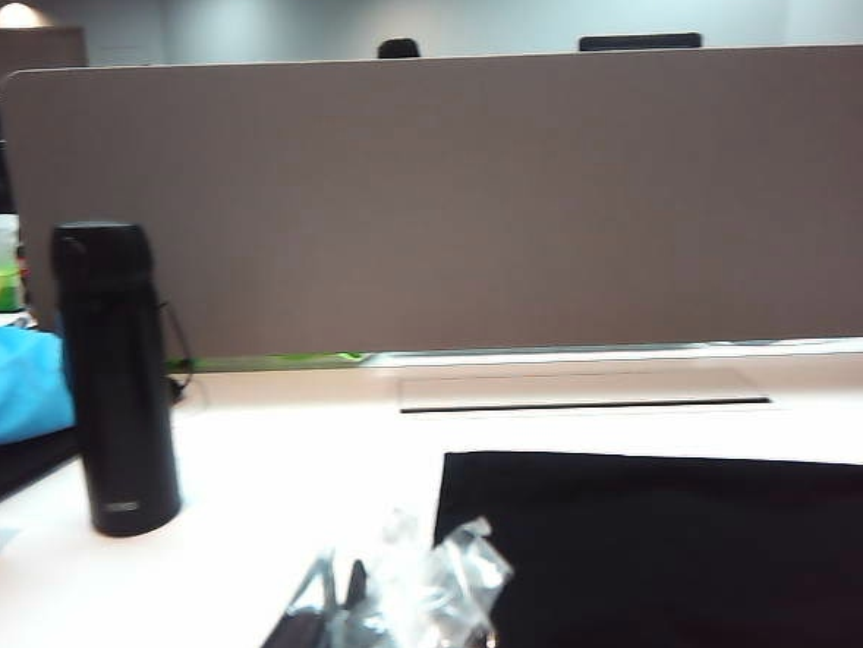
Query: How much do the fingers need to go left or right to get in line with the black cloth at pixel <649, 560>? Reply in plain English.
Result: With respect to the gripper tips, the lateral displacement of the black cloth at pixel <649, 560> is 158 millimetres to the right.
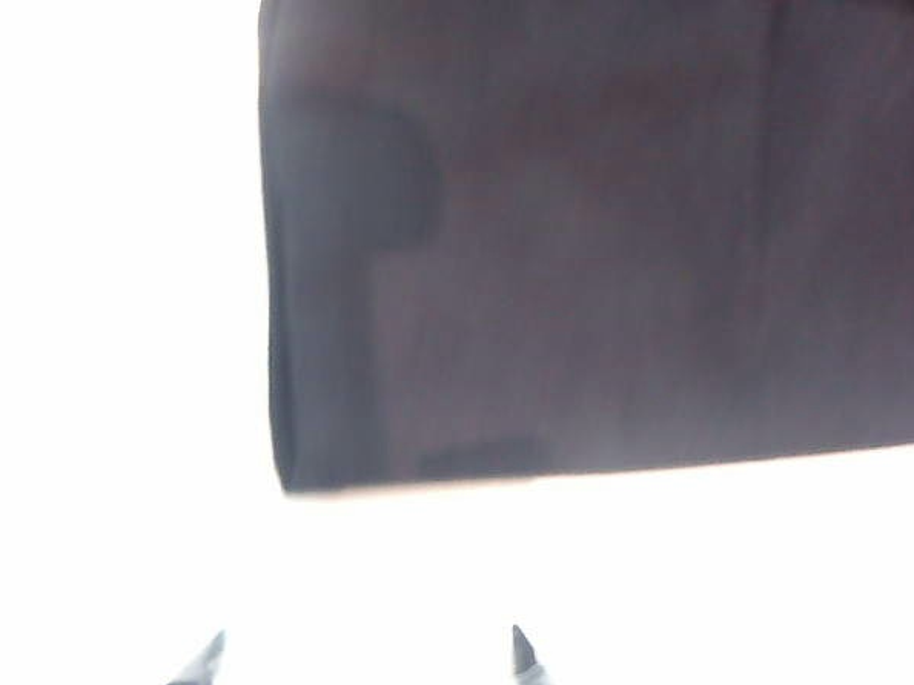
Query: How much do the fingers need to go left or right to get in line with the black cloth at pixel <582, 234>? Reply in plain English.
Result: With respect to the gripper tips, the lateral displacement of the black cloth is 43 millimetres to the right.
